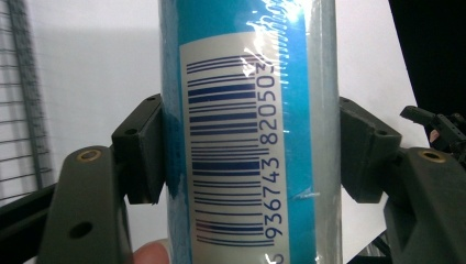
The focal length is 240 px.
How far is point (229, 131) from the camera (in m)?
0.069
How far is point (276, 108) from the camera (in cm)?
6.8
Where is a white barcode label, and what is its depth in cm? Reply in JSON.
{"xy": [230, 63], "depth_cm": 6.8}
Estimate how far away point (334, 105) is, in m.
0.079
